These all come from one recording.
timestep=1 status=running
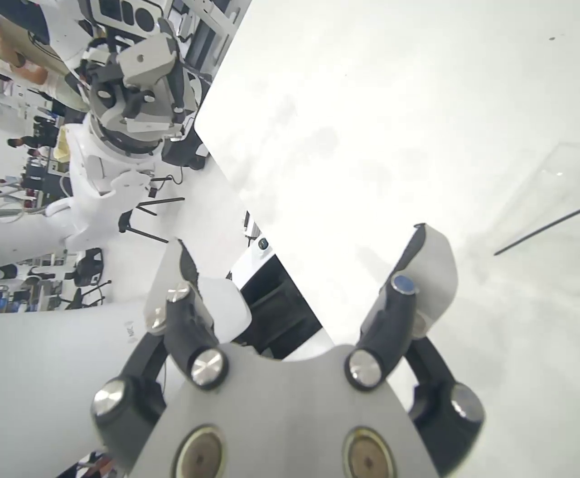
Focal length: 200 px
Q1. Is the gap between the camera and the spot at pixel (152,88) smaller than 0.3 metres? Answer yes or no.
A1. yes

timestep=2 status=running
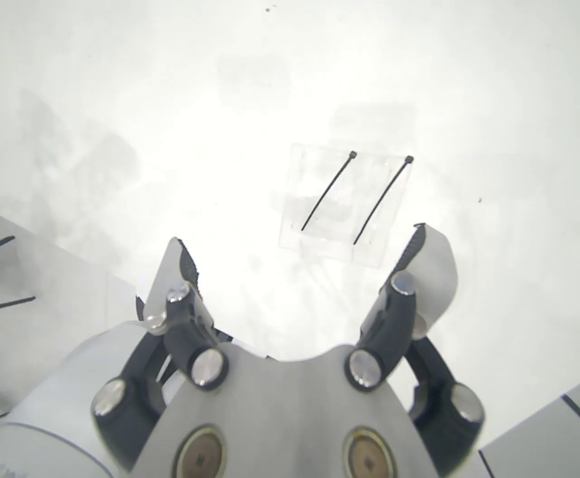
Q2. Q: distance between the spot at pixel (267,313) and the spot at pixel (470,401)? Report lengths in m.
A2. 0.236

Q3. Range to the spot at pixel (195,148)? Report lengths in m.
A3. 0.221

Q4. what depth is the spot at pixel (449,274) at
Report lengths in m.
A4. 0.078

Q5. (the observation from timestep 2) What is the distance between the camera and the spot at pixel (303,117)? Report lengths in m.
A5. 0.189

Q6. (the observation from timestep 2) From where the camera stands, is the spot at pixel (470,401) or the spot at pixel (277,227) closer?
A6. spot at pixel (470,401)

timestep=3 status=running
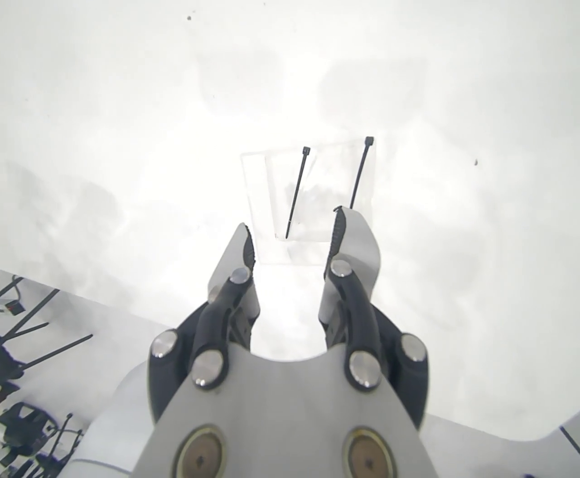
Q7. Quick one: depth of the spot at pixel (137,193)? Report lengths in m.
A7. 0.231

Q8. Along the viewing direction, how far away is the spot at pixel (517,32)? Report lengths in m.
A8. 0.123

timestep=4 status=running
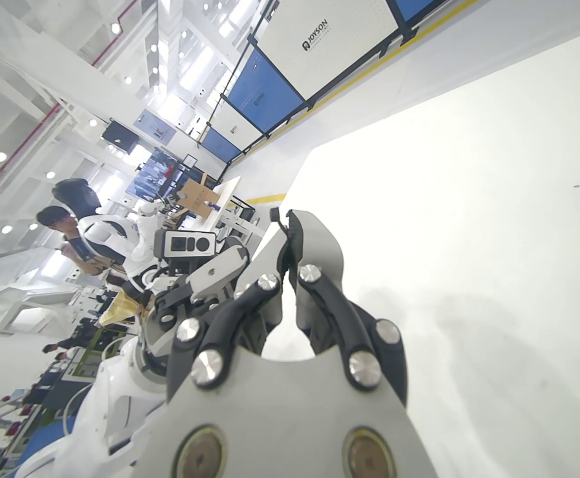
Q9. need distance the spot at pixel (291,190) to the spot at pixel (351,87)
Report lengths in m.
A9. 2.562

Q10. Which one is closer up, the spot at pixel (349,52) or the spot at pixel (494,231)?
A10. spot at pixel (494,231)

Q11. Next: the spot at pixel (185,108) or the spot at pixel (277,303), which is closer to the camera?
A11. spot at pixel (277,303)

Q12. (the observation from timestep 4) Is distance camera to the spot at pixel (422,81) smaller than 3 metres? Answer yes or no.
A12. yes

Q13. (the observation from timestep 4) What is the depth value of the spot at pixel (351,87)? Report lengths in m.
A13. 2.553

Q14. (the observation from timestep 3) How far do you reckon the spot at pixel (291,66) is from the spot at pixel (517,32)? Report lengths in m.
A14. 0.144

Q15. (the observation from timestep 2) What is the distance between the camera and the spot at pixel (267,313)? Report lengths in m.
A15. 0.268

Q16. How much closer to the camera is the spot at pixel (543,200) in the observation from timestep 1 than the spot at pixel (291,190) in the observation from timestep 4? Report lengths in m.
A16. 0.512

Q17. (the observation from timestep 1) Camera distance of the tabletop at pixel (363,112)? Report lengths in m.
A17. 0.283

